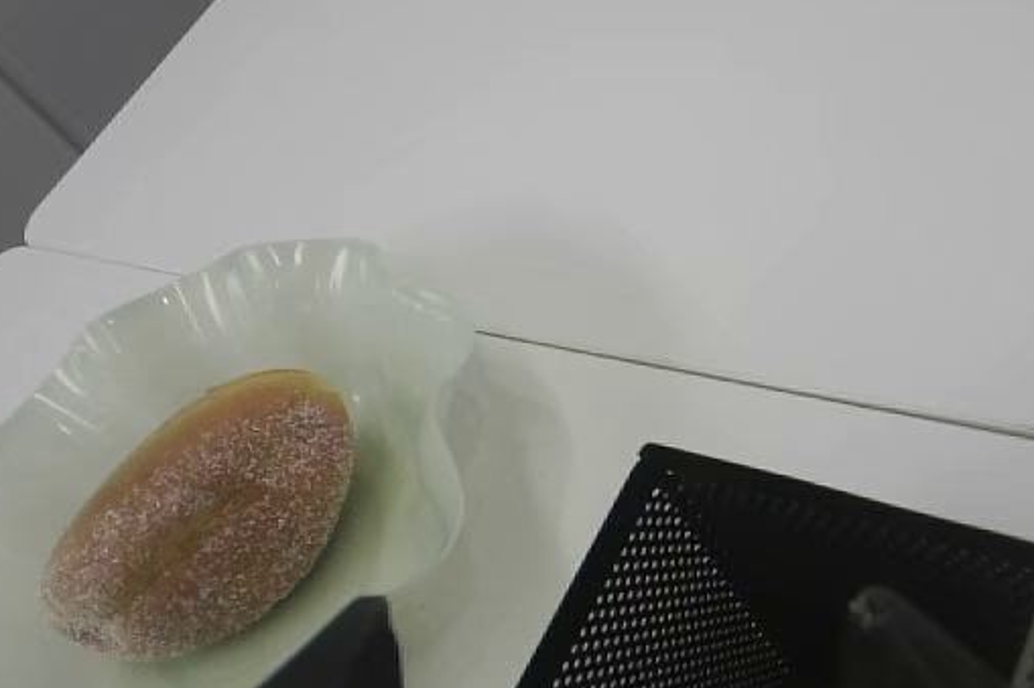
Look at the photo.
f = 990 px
| width across the bread | 0.06 m. |
| depth to the bread | 0.30 m. |
| estimated 3D distance, the wavy green plate located at (x=407, y=352) to the bread located at (x=204, y=514) | 0.08 m. |
| the wavy green plate camera distance | 0.34 m. |
| length estimate for the bread | 0.11 m. |
